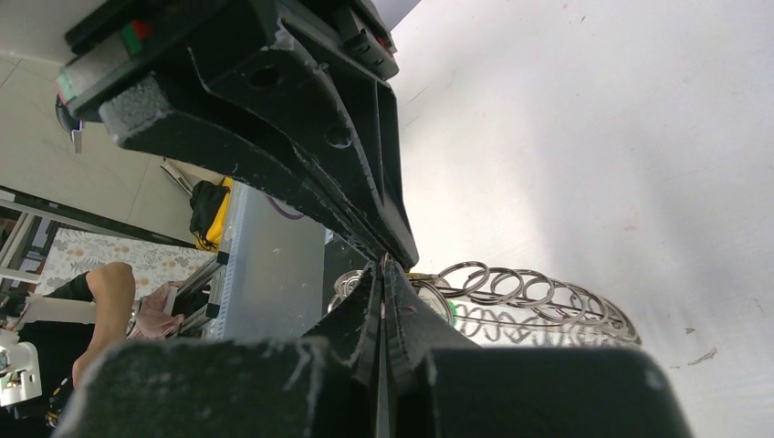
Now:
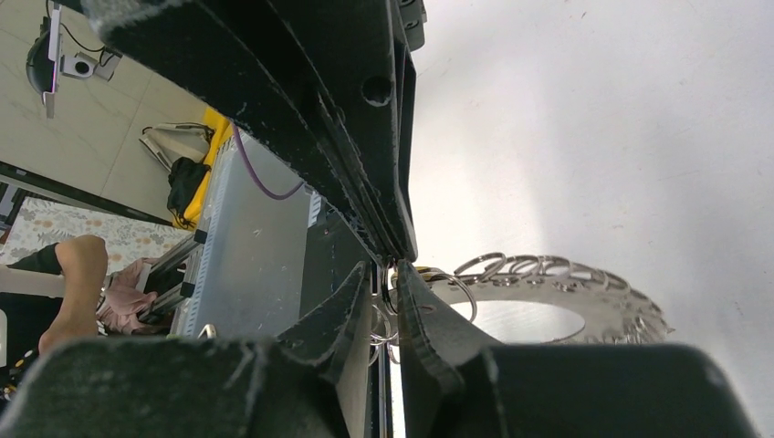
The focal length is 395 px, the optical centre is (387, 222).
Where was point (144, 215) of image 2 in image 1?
[169, 239]
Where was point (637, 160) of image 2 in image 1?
[645, 160]
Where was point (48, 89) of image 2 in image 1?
[76, 128]
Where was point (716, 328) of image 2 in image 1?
[736, 326]
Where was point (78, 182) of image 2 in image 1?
[105, 211]
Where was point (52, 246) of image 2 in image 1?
[83, 275]
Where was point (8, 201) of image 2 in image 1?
[42, 233]
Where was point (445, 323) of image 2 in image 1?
on the gripper
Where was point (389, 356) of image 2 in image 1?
hidden
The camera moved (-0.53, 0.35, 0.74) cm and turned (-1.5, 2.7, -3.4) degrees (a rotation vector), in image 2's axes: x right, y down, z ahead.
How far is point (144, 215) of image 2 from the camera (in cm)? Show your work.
In image 1: (169, 239)
Lens distortion: small
With the camera's turn undone = (169, 239) rotated by (1.5, -2.7, 3.4) degrees = (144, 215)
Parallax in x = 144 - 144 = 0 px, too small to triangulate
Estimated depth: about 253.8 cm
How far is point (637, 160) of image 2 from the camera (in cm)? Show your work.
In image 1: (645, 160)
Lens distortion: small
With the camera's turn undone = (645, 160) rotated by (1.5, -2.7, 3.4) degrees = (624, 166)
Parallax in x = 624 - 637 = -13 px
Pixels from centre = 624 - 387 = 237 px
Depth = (focal length * move right - pixels from centre * move ahead) / parallax = (395 * (-0.53) - 237 * 0.74) / (-13) = (-209.35 - 175.38) / (-13) = -384.73 / (-13) = 29.6 cm
